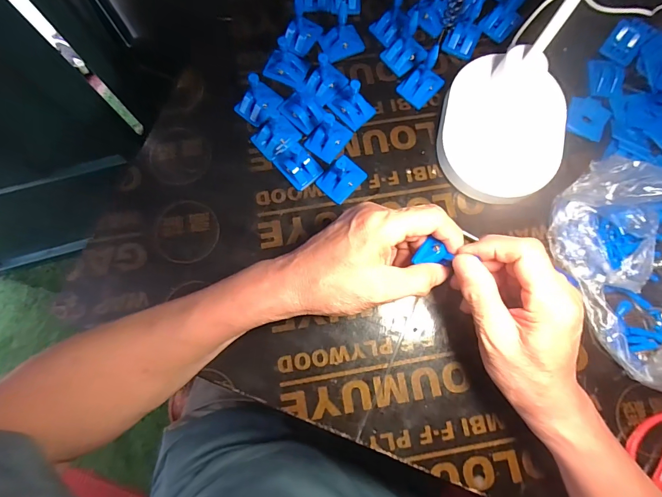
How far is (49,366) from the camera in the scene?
0.270m

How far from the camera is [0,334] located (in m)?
1.162

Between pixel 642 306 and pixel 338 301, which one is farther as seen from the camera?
pixel 642 306

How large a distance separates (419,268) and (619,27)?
37.7cm

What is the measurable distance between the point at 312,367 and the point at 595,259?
287 millimetres

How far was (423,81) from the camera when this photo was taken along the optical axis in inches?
15.37

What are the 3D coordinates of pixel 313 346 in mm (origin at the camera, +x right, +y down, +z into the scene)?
(-16, 92, 345)

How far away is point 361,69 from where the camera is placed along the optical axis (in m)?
0.409

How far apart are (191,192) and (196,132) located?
0.067 metres

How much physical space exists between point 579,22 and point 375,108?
0.244 metres

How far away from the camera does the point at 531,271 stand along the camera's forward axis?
0.864ft

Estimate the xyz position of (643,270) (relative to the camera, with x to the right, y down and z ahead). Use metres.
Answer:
(0.291, 0.021, 0.341)

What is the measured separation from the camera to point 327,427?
1.084ft

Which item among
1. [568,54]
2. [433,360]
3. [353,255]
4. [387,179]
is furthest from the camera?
[568,54]

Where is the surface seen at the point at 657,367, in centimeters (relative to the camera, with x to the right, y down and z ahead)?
(29.0, 10.6, 32.5)

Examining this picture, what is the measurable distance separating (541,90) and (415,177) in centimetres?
15.1

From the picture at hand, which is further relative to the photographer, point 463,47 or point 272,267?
point 463,47

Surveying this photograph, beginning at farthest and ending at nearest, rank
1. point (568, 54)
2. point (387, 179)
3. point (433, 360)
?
point (568, 54) → point (387, 179) → point (433, 360)

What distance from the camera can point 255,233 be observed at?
0.366m

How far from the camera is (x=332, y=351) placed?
0.344 meters

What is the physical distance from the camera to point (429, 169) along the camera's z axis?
0.385 meters

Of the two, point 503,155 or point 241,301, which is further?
point 503,155

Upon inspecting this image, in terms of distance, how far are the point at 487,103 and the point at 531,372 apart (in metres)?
0.263
